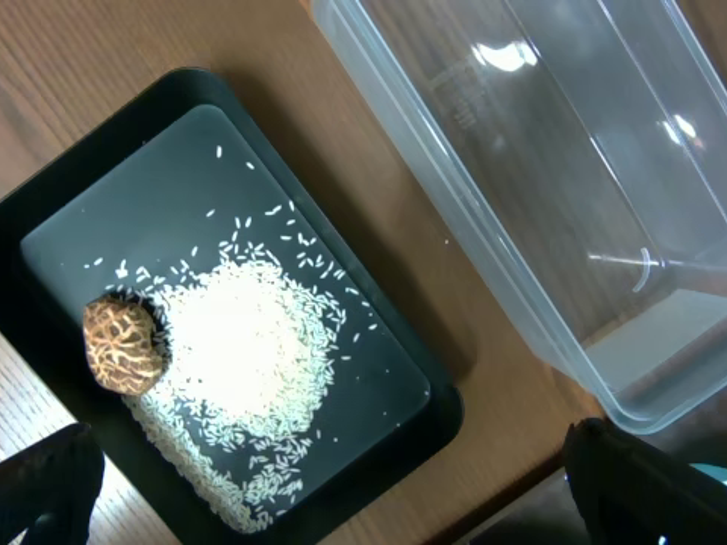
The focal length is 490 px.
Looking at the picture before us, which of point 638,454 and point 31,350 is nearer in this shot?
point 638,454

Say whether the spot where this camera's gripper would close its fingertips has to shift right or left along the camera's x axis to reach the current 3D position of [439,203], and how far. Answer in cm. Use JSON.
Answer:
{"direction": "right", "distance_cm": 5.4}

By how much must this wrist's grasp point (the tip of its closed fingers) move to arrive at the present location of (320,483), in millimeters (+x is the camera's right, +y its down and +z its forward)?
(-23, 110, 238)

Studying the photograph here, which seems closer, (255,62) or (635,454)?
(635,454)

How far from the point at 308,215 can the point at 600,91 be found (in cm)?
19.9

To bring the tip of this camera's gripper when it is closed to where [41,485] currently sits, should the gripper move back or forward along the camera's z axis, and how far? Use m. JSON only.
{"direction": "back", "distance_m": 0.022}

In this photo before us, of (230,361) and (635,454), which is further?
(230,361)

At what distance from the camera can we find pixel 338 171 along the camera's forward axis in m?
0.323

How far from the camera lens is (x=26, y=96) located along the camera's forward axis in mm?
295

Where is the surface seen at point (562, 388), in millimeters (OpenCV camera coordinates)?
(139, 82, 353)

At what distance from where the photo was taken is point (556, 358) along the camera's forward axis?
0.307 meters

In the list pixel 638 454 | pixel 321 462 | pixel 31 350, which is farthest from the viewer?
pixel 321 462

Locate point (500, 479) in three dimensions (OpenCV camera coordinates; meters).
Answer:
(0.096, 0.146, 0.351)

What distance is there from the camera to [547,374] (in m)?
0.351

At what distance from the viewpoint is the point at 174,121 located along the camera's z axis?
305 millimetres

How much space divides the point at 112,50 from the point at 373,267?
216mm

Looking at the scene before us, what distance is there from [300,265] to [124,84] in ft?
0.525

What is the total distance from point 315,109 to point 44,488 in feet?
0.924

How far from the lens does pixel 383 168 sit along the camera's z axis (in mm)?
327

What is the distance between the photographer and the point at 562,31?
0.316 metres

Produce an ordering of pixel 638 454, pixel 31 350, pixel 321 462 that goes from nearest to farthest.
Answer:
pixel 638 454
pixel 31 350
pixel 321 462

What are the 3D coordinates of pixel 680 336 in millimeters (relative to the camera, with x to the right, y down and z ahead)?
(184, 38, 295)

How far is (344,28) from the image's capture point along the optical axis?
0.260 meters

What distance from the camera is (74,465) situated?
8.3 cm

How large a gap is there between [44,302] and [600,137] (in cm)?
38.0

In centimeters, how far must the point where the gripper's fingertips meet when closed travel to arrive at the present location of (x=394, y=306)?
23.1
